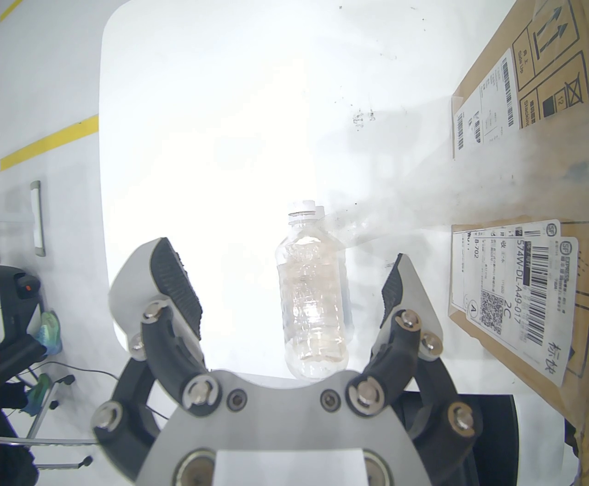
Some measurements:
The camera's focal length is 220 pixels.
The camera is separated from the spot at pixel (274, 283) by 27.9 centimetres.
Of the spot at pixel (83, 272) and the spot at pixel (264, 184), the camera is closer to the spot at pixel (264, 184).
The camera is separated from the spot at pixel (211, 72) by 28.2 centimetres.
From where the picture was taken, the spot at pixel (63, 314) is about 126.3 centimetres away.
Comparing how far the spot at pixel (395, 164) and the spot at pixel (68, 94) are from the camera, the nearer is the spot at pixel (395, 164).
